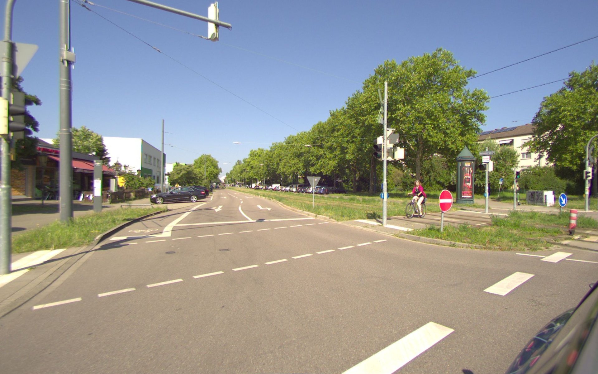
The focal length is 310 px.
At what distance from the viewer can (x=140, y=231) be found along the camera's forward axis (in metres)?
10.1

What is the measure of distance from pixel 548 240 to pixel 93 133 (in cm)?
3771

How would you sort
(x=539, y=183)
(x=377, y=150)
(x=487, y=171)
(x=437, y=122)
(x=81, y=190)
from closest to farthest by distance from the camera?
1. (x=377, y=150)
2. (x=81, y=190)
3. (x=437, y=122)
4. (x=487, y=171)
5. (x=539, y=183)

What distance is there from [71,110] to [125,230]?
13.2 ft

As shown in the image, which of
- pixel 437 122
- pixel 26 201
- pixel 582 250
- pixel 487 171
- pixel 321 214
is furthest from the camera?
pixel 487 171

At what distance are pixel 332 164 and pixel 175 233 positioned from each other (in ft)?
153

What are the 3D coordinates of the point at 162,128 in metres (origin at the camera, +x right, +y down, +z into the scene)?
(-20.21, -8.04, 47.08)

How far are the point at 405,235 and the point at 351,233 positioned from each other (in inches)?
60.4

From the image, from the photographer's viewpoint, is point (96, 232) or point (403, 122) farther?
point (403, 122)

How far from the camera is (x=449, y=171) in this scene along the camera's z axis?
60946 mm

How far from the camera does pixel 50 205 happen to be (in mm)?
20301

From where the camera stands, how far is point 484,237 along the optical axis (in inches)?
313

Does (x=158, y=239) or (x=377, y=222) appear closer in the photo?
(x=158, y=239)

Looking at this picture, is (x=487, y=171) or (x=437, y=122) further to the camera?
(x=487, y=171)

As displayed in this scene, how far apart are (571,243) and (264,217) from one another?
10.7 meters

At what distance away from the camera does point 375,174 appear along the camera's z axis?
5502cm

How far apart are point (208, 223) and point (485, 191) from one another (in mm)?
51950

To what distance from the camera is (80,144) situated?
3106cm

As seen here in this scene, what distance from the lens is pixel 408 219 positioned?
1384 cm

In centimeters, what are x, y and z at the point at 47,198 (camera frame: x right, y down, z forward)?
(-1972, 112, 2461)

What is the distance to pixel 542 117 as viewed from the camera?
3275cm

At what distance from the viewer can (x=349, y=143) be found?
4400 centimetres

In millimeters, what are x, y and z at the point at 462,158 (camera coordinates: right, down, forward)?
(15563, -2220, 28723)
